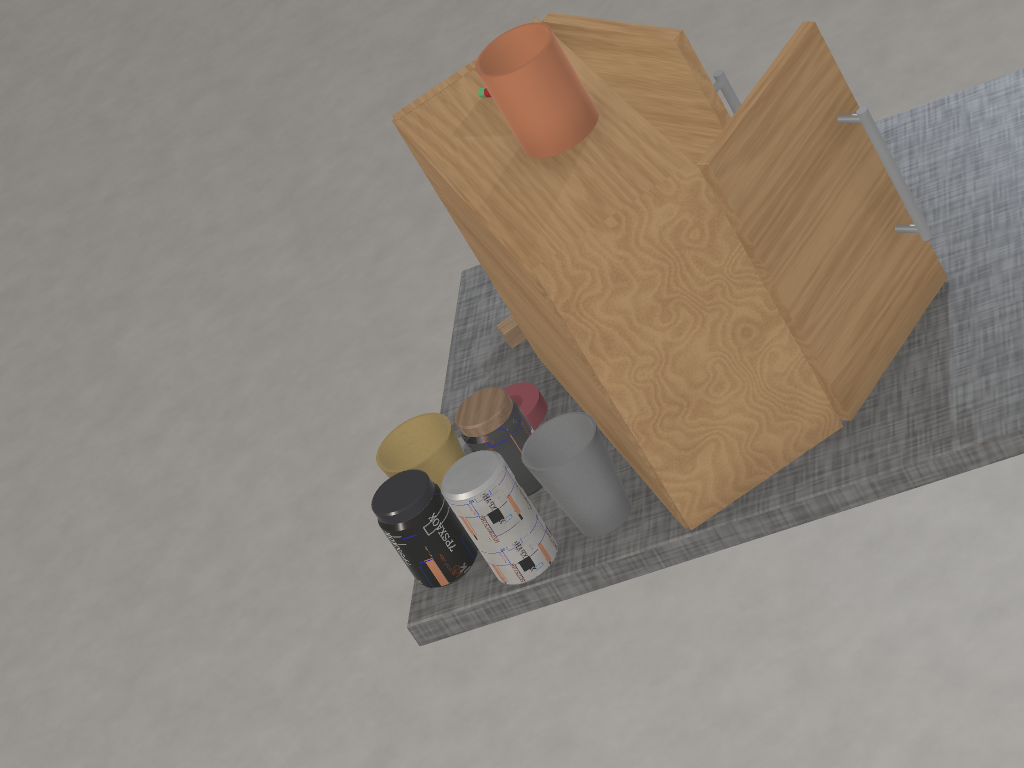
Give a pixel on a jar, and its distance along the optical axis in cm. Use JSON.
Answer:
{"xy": [497, 431], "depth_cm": 322.5}

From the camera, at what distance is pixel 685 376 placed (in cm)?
303.7

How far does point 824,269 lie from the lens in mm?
3075

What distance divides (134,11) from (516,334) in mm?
3306

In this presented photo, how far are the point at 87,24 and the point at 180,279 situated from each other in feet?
3.757

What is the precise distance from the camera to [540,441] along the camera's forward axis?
3169 millimetres

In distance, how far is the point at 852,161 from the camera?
10.162 feet

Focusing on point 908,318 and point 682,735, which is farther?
point 682,735

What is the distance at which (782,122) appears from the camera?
302.0cm

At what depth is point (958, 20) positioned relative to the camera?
516.5 cm

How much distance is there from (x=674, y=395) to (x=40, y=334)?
2925mm

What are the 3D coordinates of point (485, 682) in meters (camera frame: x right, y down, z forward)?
(-0.035, 0.399, 4.480)

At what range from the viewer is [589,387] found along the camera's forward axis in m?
3.110

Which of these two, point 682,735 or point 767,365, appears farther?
point 682,735

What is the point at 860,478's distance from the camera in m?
3.050

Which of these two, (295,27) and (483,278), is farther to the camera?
(295,27)

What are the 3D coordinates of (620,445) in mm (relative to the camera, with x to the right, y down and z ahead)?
(103, 59, 3196)

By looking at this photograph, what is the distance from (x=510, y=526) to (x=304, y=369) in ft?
7.226
